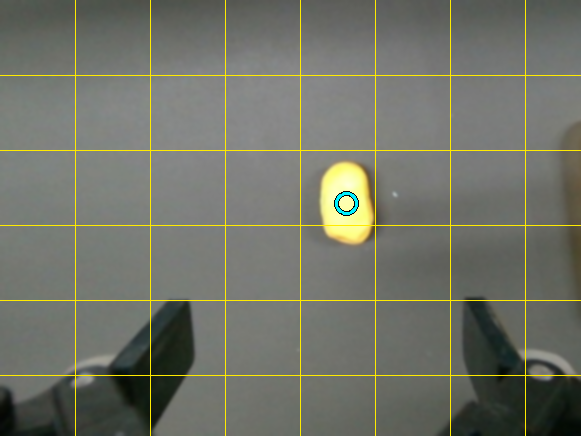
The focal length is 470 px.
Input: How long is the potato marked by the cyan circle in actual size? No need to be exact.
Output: 4 inches.
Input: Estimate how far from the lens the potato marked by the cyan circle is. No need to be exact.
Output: 20 inches.
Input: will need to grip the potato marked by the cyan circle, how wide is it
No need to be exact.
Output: 2 inches.
